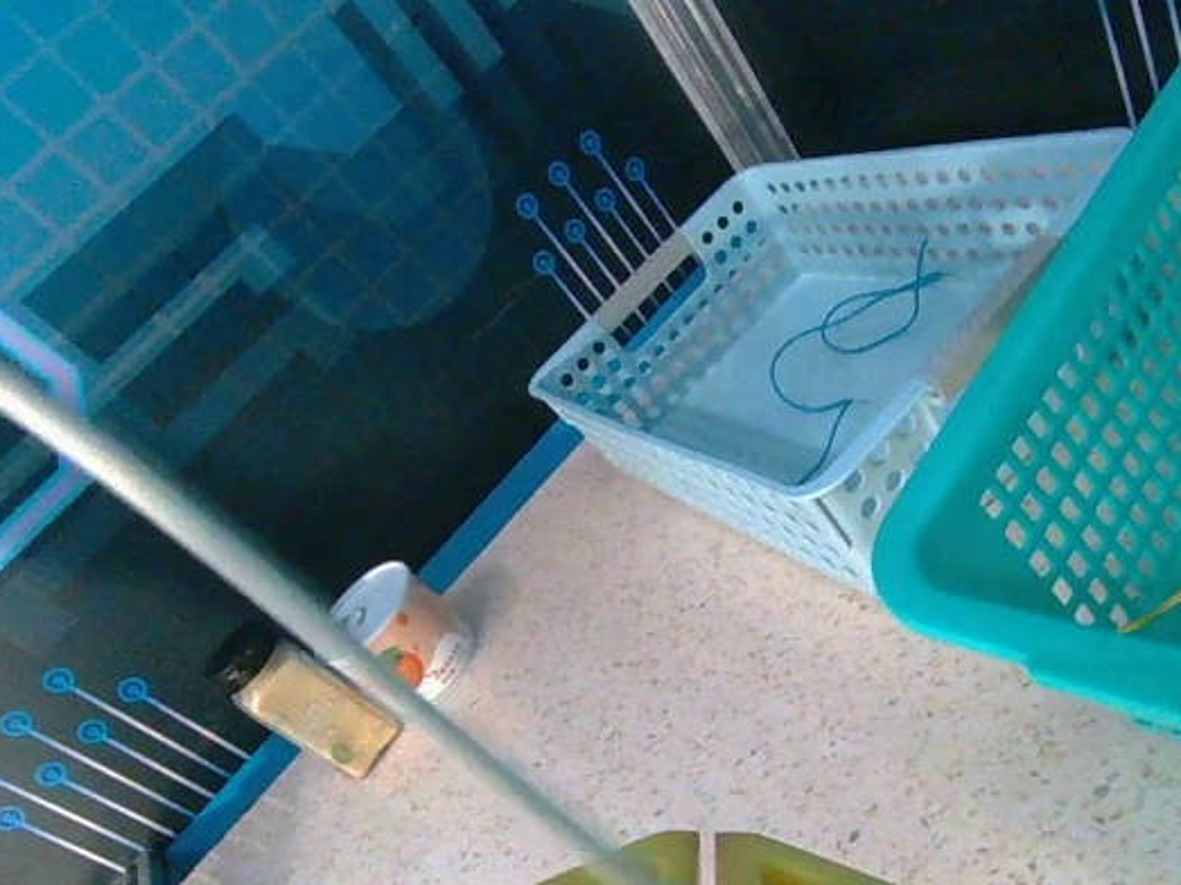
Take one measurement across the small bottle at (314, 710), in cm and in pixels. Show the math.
Real size ≈ 10.8 cm
Edge pixels: (221, 645), (379, 755)
Size in pixels = √((379 - 221)² + (755 - 645)²) = 193 px
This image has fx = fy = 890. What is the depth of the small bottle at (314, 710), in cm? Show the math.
Distance from the camera = focal length × real size / size in pixels = 890 × 10.8 / 193 = 49.8 cm
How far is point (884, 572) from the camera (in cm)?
23.8
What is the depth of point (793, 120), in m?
0.729
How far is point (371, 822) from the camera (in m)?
0.491
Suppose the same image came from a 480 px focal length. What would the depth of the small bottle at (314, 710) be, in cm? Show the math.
Distance from the camera = focal length × real size / size in pixels = 480 × 10.8 / 193 = 26.9 cm
